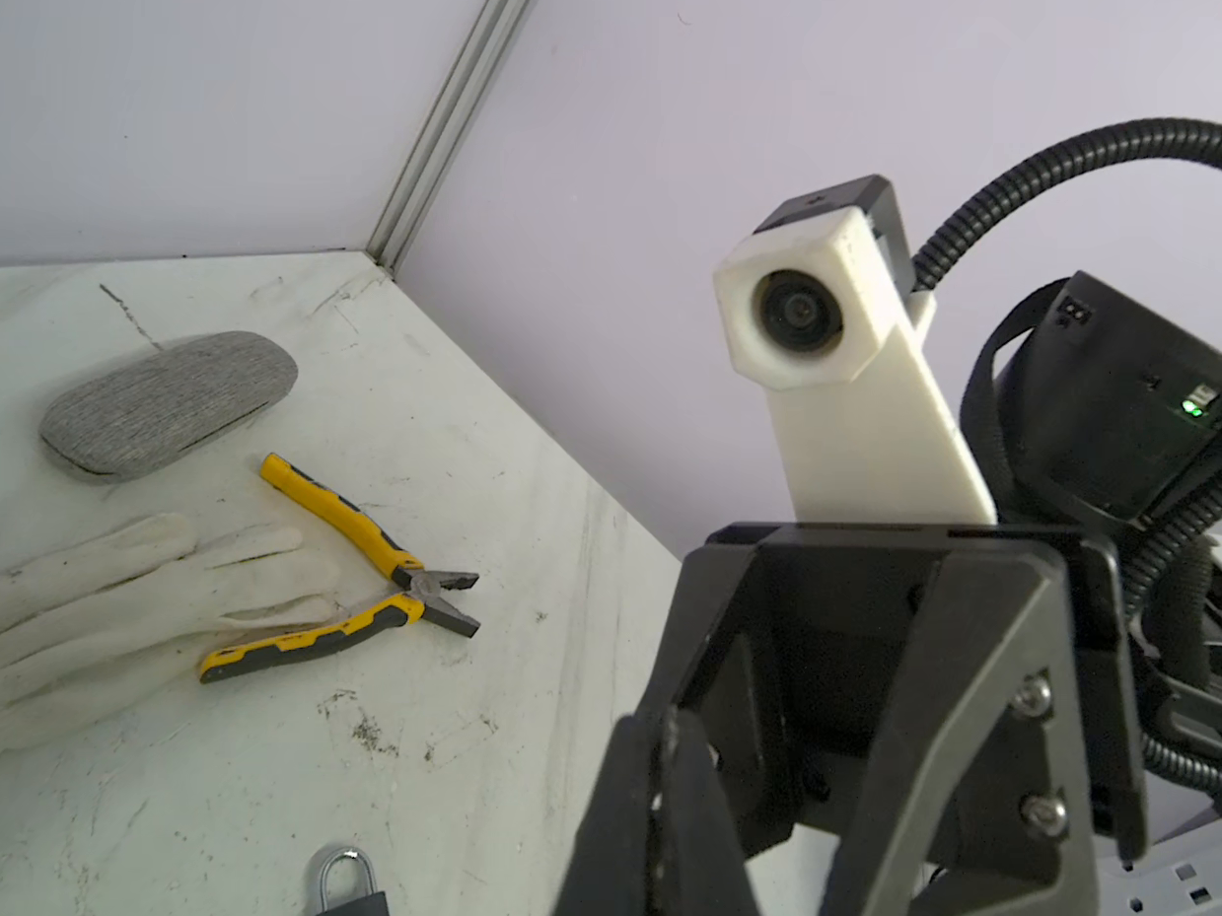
A ruler laid along the grey pouch would read about 148 millimetres.
Between the glove and the grey pouch, the one closer to the camera is the glove.
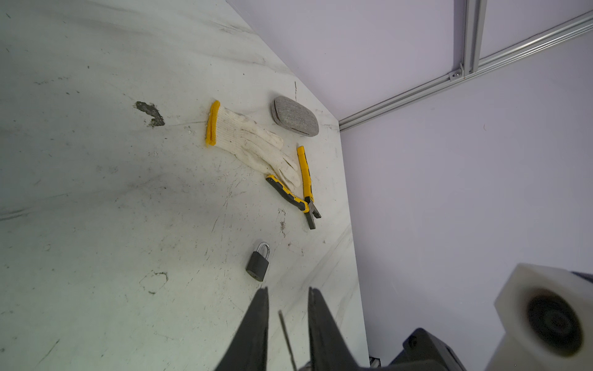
Between the padlock and the grey pouch, the one closer to the camera is the padlock.
